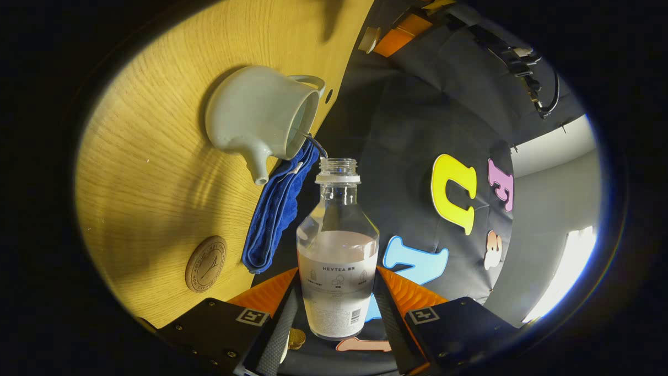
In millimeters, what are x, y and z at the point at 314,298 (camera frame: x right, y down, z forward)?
(-13, 84, 97)

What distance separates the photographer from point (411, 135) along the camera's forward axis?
1.743 feet

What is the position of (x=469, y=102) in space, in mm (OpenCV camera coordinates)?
(584, -426, 504)

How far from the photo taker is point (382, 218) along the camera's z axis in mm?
482

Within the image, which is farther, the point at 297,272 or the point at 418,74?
the point at 418,74

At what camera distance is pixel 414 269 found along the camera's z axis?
45.4 cm

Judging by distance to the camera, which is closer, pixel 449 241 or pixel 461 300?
pixel 461 300

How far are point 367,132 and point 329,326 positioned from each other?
56.5 centimetres

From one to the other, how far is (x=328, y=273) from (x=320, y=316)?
0.178ft

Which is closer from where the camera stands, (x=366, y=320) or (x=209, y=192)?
(x=209, y=192)

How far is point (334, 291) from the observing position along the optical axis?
9.1 centimetres

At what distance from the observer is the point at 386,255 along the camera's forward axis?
0.445m

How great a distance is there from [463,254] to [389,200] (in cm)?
44.4

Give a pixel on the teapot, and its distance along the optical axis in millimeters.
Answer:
(258, 118), 56 millimeters

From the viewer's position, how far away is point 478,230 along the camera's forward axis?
0.571m

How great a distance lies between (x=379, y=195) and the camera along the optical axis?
0.502 meters

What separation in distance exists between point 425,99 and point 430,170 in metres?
0.328

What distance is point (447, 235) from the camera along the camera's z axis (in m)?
0.519
